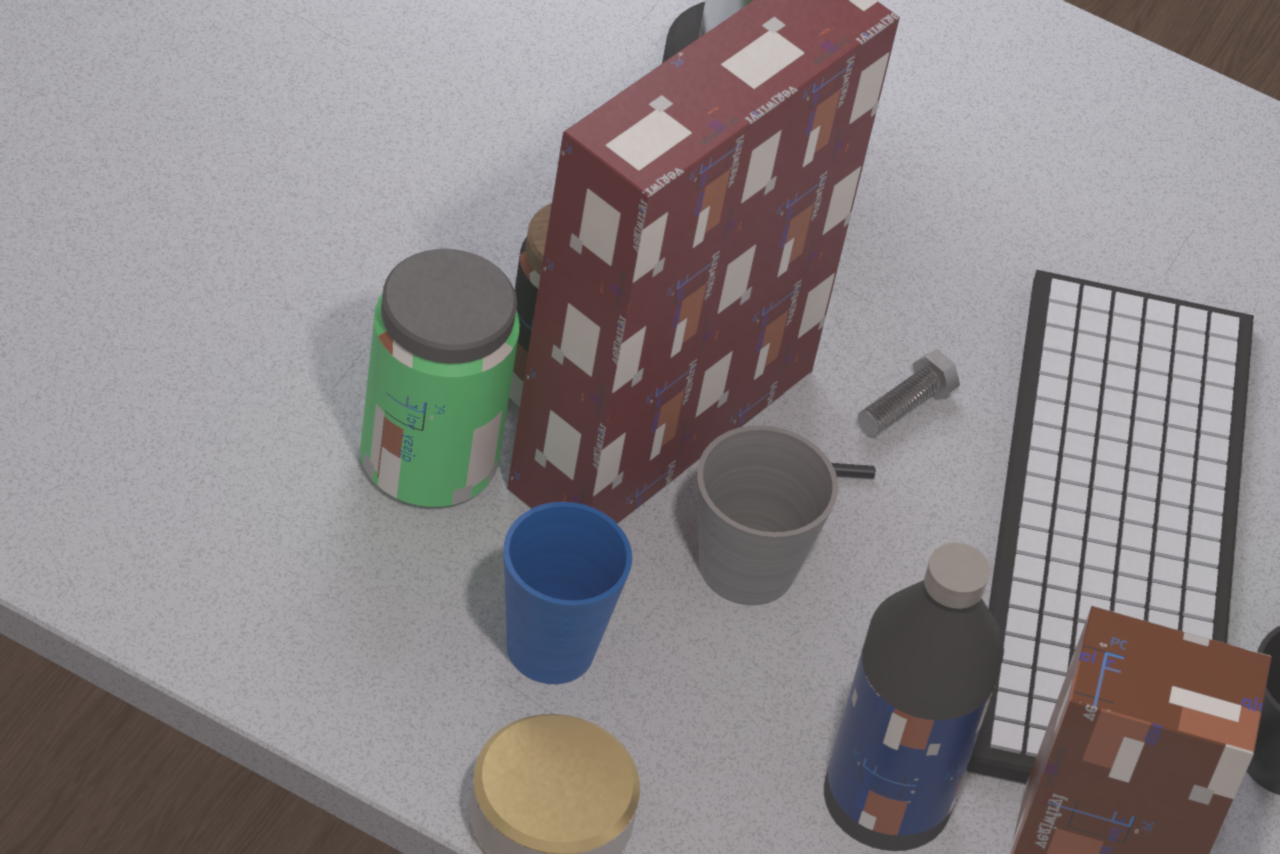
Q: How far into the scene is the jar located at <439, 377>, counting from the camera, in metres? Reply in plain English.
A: It's 1.94 metres away.
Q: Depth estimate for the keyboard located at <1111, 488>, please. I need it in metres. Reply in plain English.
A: 2.07 metres, roughly.
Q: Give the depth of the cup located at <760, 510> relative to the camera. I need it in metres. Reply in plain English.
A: Roughly 2.03 metres.
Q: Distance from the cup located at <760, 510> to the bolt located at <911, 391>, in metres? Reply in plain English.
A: Looks like 0.13 metres.
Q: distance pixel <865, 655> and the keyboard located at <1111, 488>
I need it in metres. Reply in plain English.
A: They're about 0.29 metres apart.
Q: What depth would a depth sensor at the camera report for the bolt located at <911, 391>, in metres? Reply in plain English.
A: Estimated at 2.10 metres.
